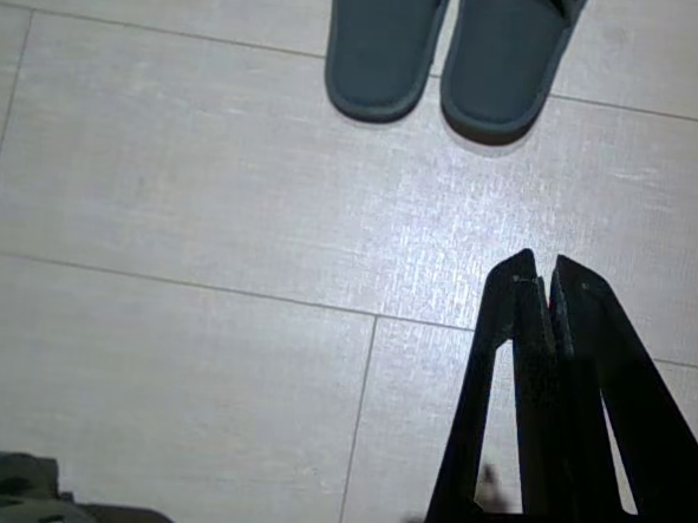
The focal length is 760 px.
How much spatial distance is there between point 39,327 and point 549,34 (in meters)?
0.456

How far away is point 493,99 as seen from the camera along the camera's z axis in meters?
0.588

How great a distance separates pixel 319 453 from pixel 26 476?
20.2cm

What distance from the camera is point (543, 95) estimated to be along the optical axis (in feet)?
1.938

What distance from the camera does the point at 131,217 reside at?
0.638 meters

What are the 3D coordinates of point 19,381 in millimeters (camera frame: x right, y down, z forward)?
(-247, 93, 632)

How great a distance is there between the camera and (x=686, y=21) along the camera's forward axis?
1.945 feet

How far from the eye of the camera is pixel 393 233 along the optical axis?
1.993 feet

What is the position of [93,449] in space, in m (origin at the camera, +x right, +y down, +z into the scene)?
(-0.190, 0.143, 0.617)

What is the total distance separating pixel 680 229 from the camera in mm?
573

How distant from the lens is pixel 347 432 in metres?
0.591

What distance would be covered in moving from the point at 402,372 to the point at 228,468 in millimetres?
151

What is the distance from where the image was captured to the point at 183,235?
63.1 cm

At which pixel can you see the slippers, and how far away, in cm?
[465, 1], 60.8 cm

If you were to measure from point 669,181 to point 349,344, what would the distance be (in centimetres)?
28.4
